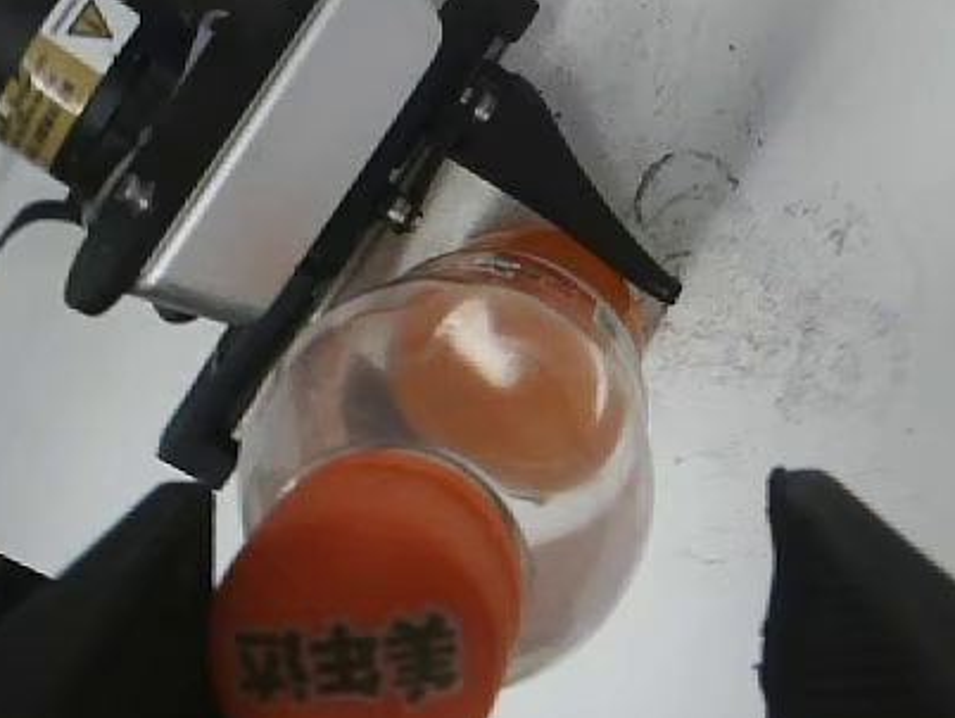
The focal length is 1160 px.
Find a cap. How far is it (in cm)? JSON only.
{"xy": [367, 614], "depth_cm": 10.6}
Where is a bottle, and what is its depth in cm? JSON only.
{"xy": [445, 476], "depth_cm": 11.6}
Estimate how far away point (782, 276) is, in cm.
33.3
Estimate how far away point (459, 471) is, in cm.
11.9
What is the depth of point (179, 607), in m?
0.104
